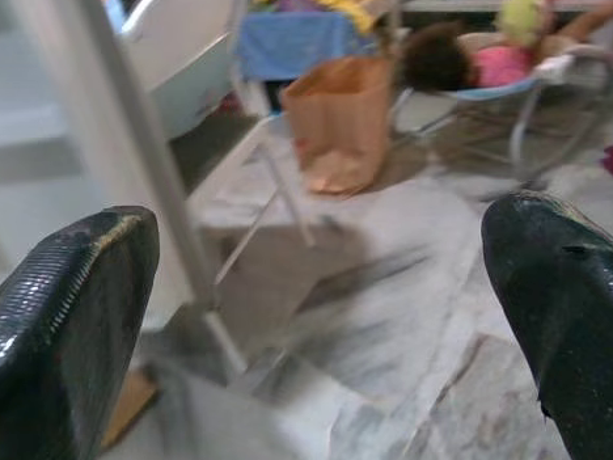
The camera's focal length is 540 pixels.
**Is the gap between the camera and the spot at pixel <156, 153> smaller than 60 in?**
yes

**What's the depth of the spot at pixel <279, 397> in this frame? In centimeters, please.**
about 101.3 cm

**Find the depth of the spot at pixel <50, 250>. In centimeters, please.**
about 7.1 cm

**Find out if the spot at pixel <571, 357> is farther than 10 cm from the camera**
no

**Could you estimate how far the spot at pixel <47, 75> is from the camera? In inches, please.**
about 22.3 in

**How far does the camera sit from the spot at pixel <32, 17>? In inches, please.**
about 20.7 in

